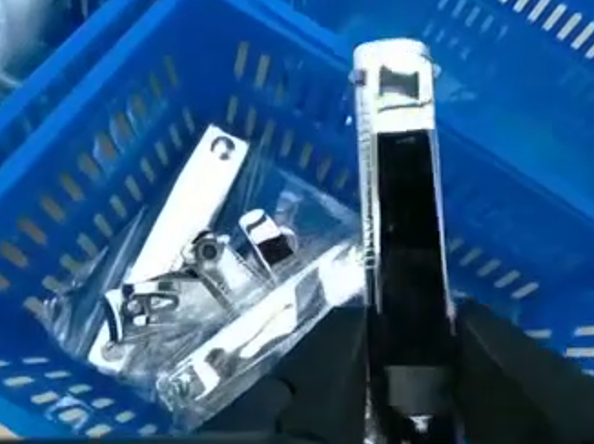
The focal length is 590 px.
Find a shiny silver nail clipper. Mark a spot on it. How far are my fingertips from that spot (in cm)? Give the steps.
Where the fingertips would meet: pixel (407, 318), depth ~ 11.0 cm
Shiny silver nail clipper: pixel (396, 193), depth ~ 9.8 cm
Forward = object depth - fingertip depth = 9.8 - 11.0 = -1.2 cm
Right of the fingertips ~ -0.3 cm
Down from the fingertips ~ -2.3 cm
Total distance = sqrt(forward**2 + right**2 + down**2) = sqrt((-1.2)**2 + (-0.3)**2 + (-2.3)**2) = 2.6 cm
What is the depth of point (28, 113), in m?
0.133
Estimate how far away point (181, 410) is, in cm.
16.1
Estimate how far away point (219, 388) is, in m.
0.161
